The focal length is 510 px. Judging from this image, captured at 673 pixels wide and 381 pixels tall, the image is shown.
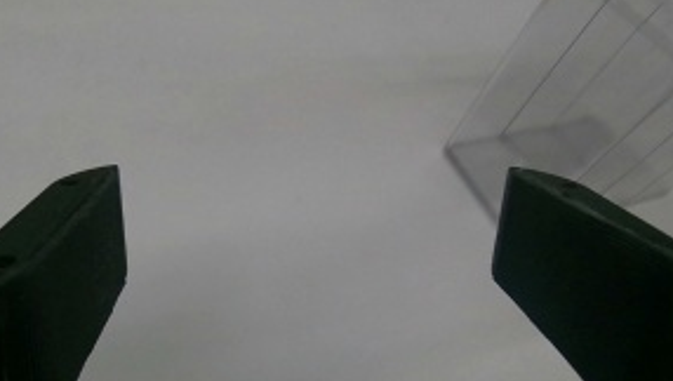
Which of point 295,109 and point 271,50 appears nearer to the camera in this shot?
point 295,109

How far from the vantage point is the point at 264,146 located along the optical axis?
239 millimetres

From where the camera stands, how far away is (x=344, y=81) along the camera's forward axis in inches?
11.35

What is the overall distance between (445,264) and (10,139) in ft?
0.632

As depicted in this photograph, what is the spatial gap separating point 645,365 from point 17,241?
0.092 metres

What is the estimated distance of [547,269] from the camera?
3.70 inches

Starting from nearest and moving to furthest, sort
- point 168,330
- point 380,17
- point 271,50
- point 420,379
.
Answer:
point 168,330 < point 420,379 < point 271,50 < point 380,17

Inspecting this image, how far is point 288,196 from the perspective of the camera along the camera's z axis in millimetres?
226

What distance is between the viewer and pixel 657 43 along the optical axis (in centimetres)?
18.8

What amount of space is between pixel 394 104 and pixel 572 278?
0.209 meters

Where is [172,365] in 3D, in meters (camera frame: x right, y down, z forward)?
(-0.055, 0.059, 0.165)

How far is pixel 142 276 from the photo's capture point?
0.181 metres

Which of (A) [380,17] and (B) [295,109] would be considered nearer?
(B) [295,109]

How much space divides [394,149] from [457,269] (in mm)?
70

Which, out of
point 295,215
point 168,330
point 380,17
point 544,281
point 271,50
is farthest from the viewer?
point 380,17

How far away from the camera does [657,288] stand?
0.244 ft

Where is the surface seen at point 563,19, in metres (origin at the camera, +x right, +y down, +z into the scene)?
(0.086, -0.066, 0.207)

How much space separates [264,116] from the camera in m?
0.251

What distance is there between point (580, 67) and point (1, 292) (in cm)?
21.2

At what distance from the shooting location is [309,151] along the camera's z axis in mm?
247

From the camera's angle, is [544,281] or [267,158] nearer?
[544,281]

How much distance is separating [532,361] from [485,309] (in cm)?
2.6

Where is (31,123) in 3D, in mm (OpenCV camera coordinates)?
(-131, -29, 206)
